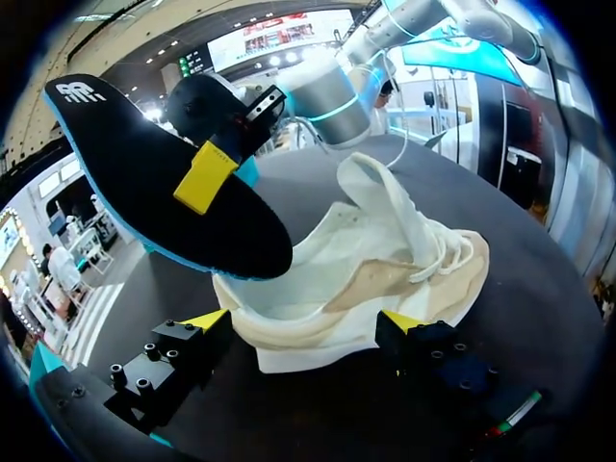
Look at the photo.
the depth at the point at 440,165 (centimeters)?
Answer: approx. 47.6 centimeters
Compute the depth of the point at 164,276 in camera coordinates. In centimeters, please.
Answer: approx. 35.0 centimeters
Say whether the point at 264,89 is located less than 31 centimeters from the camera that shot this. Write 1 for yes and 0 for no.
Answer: 1
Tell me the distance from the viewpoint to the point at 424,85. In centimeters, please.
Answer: approx. 245.0 centimeters
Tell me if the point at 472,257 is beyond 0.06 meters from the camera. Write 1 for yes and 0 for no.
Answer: 1
